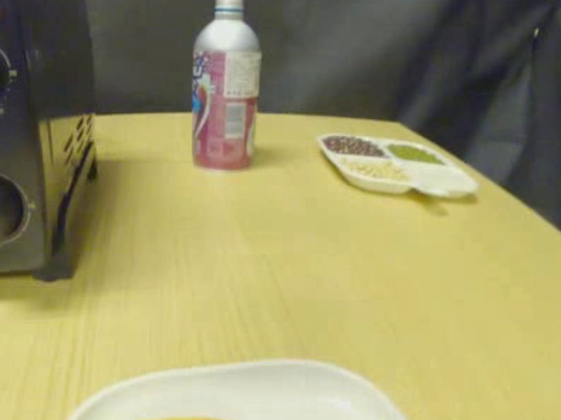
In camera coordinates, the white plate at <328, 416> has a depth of 179 mm.
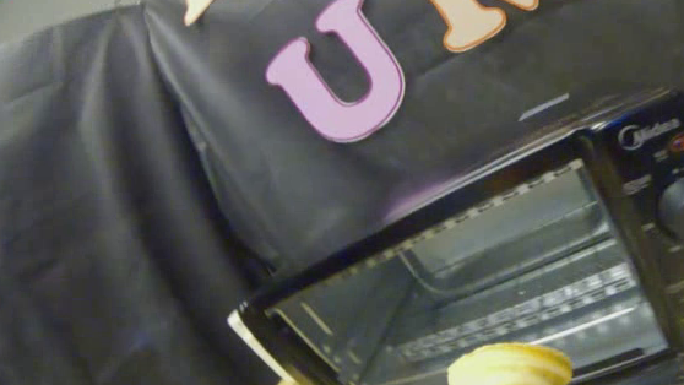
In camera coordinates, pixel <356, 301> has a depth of 362 mm.
